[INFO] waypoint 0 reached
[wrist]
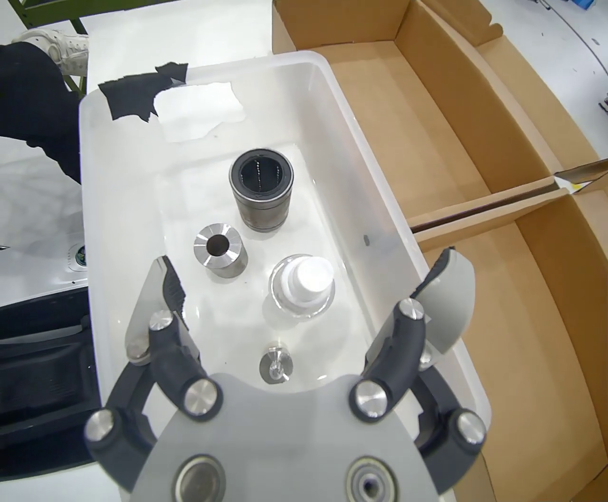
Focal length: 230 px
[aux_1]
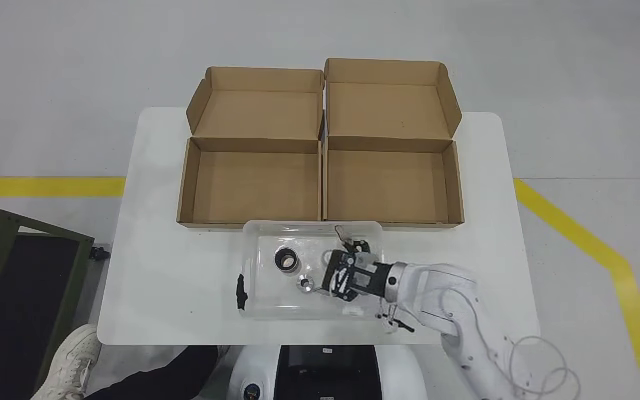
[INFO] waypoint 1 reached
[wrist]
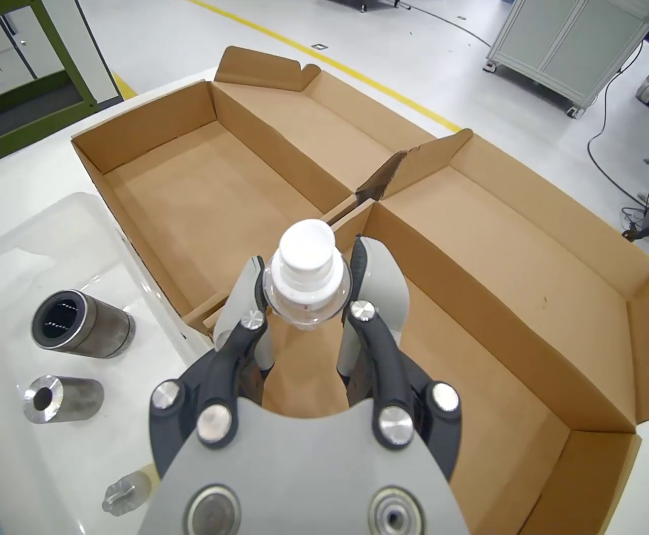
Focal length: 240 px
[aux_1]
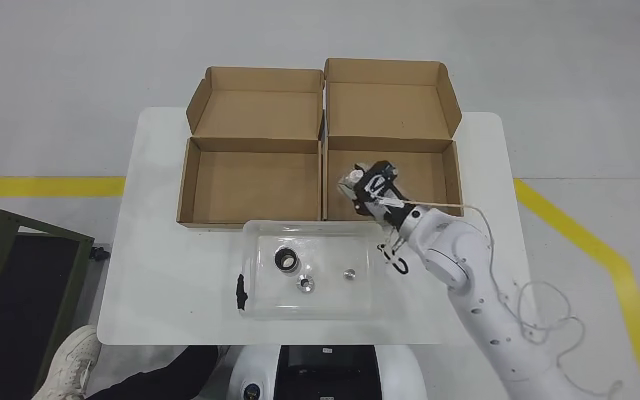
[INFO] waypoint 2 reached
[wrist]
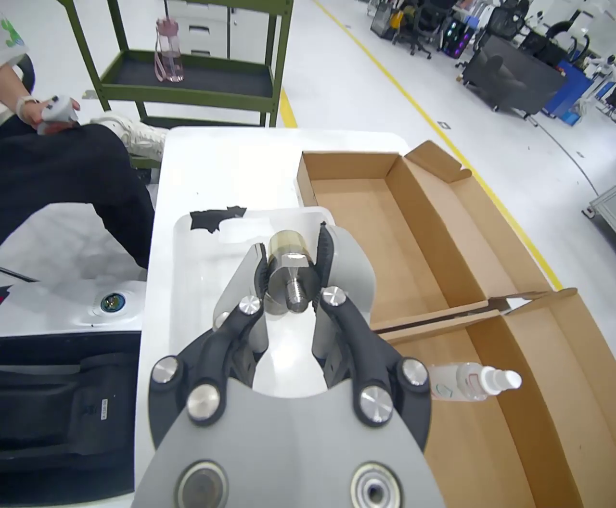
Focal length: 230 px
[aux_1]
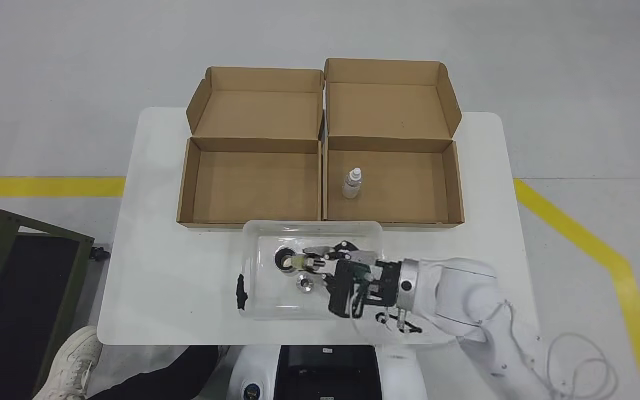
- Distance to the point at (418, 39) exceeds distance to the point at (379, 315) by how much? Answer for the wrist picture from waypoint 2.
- It's 293.9 cm farther away.
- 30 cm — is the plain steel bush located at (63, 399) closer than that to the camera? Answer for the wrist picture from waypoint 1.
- Yes
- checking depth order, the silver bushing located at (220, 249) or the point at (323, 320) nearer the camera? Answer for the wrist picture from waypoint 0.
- Should be the silver bushing located at (220, 249).
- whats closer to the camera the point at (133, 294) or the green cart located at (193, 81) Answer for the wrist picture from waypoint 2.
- The point at (133, 294) is closest.
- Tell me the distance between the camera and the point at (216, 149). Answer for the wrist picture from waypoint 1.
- About 38.2 cm from the camera.
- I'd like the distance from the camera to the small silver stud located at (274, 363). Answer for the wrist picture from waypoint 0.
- Roughly 16.2 cm.
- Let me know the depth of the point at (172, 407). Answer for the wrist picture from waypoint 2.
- Around 6.1 cm.
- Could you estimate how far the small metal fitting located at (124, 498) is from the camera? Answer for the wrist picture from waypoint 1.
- Depth: 15.4 cm.
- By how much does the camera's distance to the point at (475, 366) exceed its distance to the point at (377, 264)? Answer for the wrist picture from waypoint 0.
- by 2.9 cm
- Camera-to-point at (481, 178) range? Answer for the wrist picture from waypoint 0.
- Roughly 27.7 cm.
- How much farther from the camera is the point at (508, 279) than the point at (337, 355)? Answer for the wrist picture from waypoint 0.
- My estimate is 3.2 cm.
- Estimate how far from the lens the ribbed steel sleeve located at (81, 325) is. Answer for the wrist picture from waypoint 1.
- Maybe 18.7 cm.
